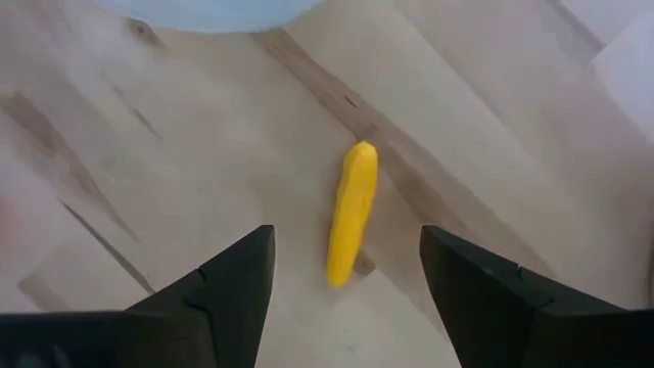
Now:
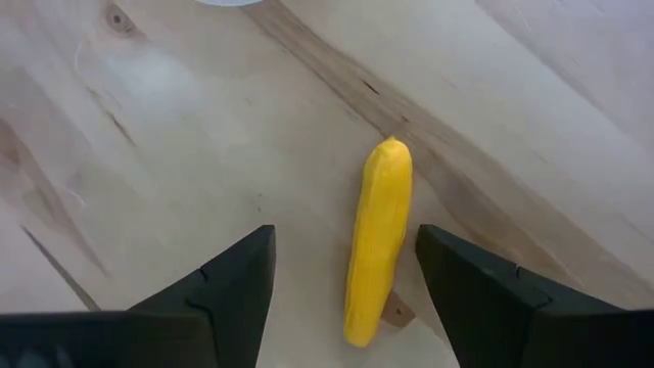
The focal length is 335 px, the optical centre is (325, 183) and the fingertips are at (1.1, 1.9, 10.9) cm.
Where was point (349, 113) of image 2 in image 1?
[332, 120]
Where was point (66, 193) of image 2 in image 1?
[99, 175]
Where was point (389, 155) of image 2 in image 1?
[363, 155]
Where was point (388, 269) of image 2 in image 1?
[359, 235]
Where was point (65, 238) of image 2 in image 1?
[100, 211]
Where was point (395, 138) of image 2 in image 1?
[367, 142]
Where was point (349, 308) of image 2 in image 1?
[331, 262]
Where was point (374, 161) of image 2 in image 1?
[351, 158]
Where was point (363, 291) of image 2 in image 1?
[341, 251]
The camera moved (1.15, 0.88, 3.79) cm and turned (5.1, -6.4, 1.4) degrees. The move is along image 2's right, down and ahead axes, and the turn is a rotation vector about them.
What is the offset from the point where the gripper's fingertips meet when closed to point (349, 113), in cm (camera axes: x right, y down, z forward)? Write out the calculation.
In image 1: (332, 120)
Lens distortion: small
Corrected for the turn = (332, 120) rotated by (-5.1, 6.4, -1.4) degrees = (368, 149)
Disparity in y = 149 - 113 = 36 px
Pixels from centre = 149 - 183 = -34 px
Depth = (focal length × move down - pixels from centre × move ahead) / disparity = (335 × 0.88 - (-34) × 3.79) / 36 = (294.8 - (-128.86)) / 36 = 423.66 / 36 = 11.8 cm
Right of the camera = (x - centre x) × depth / focal length = (349 - 325) × 11.8 / 335 = 0.8 cm
Down from the camera = (y - centre y) × depth / focal length = (113 - 183) × 11.8 / 335 = -2.5 cm
From the fingertips = (right, down, depth) - fingertips = (0.8, -2.5, 11.8) - (1.1, 1.9, 10.9) = (-0.3, -4.4, 0.9) cm
Between the fingers? no
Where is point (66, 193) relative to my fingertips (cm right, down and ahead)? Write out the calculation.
In image 1: (99, 175)
Lens distortion: small
Corrected for the turn = (99, 175) rotated by (-5.1, 6.4, -1.4) degrees = (150, 209)
Disparity in x = 150 - 66 = 84 px
Pixels from centre = 150 - 325 = -175 px
Depth = (focal length × move right - pixels from centre × move ahead) / disparity = (335 × 1.15 - (-175) × 3.79) / 84 = (385.25 - (-663.25)) / 84 = 1048.5 / 84 = 12.5 cm
Right of the camera = (x - centre x) × depth / focal length = (66 - 325) × 12.5 / 335 = -9.7 cm
Down from the camera = (y - centre y) × depth / focal length = (193 - 183) × 12.5 / 335 = 0.4 cm
From the fingertips = (right, down, depth) - fingertips = (-9.7, 0.4, 12.5) - (1.1, 1.9, 10.9) = (-10.8, -1.5, 1.6) cm
Between the fingers? no
